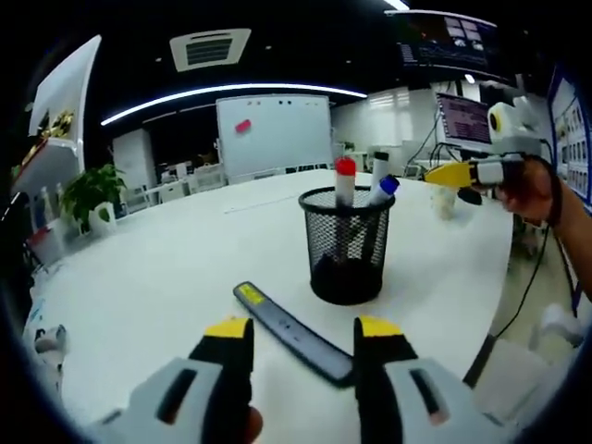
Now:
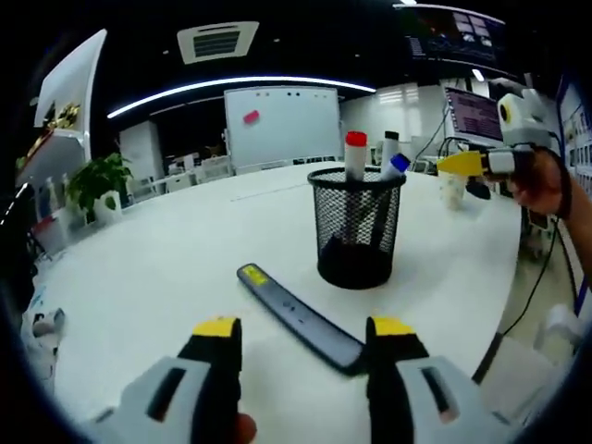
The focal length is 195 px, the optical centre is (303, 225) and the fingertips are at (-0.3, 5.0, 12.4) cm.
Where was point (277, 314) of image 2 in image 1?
[273, 331]
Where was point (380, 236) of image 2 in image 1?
[371, 252]
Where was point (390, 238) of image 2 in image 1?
[380, 253]
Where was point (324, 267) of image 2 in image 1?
[317, 285]
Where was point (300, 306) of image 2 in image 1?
[295, 325]
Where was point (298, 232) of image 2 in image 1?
[291, 246]
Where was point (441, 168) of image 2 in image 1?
[431, 181]
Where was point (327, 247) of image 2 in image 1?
[319, 265]
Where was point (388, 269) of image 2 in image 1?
[378, 284]
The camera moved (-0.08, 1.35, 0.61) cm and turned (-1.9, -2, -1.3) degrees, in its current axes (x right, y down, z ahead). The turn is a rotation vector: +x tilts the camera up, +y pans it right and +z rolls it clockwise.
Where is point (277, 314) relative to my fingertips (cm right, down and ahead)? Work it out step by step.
In image 1: (273, 331)
Lens distortion: too large to triangulate
Depth by eye ≈ 13.8 cm
Right of the camera ≈ -2.0 cm
Down from the camera ≈ 6.9 cm
Offset = (right, down, depth) - fingertips = (-2.0, 6.9, 13.8) - (-0.3, 5.0, 12.4) = (-1.7, 1.9, 1.4) cm
If I closed now, would that point be between the fingertips? no
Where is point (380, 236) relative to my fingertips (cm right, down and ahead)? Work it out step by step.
In image 1: (371, 252)
Lens distortion: too large to triangulate
Depth by eye ≈ 14.8 cm
Right of the camera ≈ 6.3 cm
Down from the camera ≈ 0.9 cm
Offset = (right, down, depth) - fingertips = (6.3, 0.9, 14.8) - (-0.3, 5.0, 12.4) = (6.6, -4.1, 2.4) cm
If I closed now, would that point be between the fingertips? no
